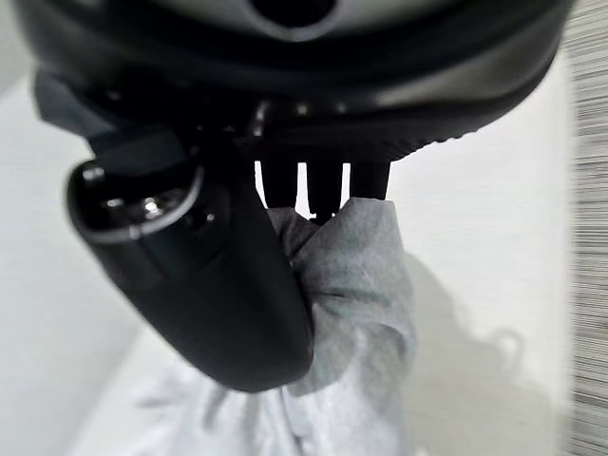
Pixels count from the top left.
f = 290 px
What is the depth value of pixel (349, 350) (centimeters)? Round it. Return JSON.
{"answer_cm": 9}
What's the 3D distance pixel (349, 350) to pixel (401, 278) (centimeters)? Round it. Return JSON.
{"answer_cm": 3}
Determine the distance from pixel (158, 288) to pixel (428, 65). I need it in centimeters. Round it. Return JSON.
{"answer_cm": 7}
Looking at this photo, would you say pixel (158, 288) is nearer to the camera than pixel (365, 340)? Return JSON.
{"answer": true}
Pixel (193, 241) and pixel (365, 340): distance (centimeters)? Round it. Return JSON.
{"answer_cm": 6}
